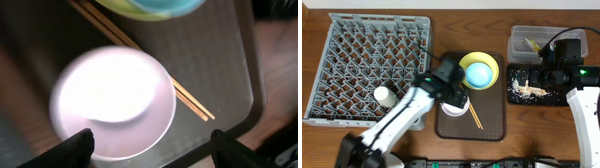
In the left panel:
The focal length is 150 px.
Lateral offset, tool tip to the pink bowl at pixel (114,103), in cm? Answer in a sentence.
I need to move sideways to line up with the pink bowl at pixel (114,103), and the move is 4.2 cm to the left.
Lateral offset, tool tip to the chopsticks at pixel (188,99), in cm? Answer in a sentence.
I need to move sideways to line up with the chopsticks at pixel (188,99), and the move is 5.8 cm to the right.
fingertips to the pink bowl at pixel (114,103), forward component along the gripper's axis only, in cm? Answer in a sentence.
The pink bowl at pixel (114,103) lies ahead of the gripper tips, along the gripper axis, by 8.1 cm.
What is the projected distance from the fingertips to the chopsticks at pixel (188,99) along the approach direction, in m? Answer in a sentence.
In the gripper's forward direction, the gap from the tips to the chopsticks at pixel (188,99) measures 0.122 m.
